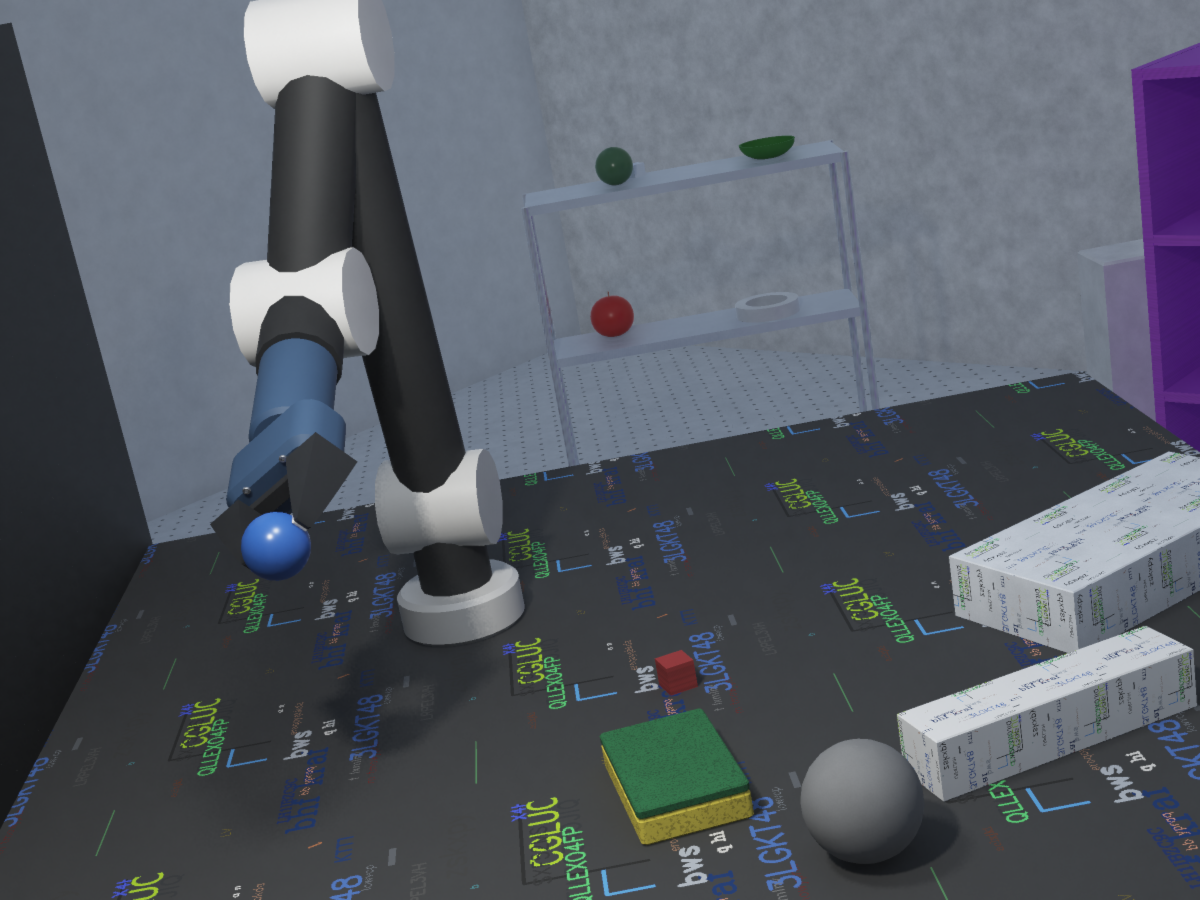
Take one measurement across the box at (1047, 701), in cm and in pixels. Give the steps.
Actual size ≈ 5.6 cm
Opposite edges: (1034, 665), (1066, 754)
Size in the image = √((1066 - 1034)² + (754 - 665)²) = 95 px
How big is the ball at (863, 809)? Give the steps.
Actual size ≈ 6.5 cm
Opposite edges: (863, 739), (863, 863)
Size in the image = 863 - 739 = 124 px
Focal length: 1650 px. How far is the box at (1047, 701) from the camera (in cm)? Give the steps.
Depth = focal length · actual size / size in the image = 1650 · 5.6 / 95 = 97.3 cm
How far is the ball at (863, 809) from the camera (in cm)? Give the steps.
Depth = focal length · actual size / size in the image = 1650 · 6.5 / 124 = 86.5 cm
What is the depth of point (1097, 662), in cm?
99.4
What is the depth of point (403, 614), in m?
1.294
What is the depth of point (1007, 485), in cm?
140.2
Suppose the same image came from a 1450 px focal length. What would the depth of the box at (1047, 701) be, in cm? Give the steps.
Depth = focal length · actual size / size in the image = 1450 · 5.6 / 95 = 85.5 cm
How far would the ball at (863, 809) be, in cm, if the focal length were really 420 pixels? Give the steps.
Depth = focal length · actual size / size in the image = 420 · 6.5 / 124 = 22.0 cm
